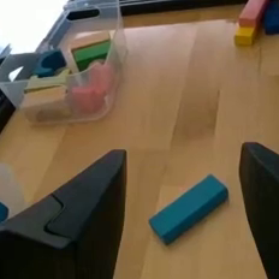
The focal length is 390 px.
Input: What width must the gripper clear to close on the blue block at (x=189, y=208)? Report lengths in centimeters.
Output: 2.7 centimeters
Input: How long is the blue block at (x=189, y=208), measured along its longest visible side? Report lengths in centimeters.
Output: 7.7 centimeters
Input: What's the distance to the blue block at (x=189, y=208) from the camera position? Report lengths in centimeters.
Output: 35.2 centimeters
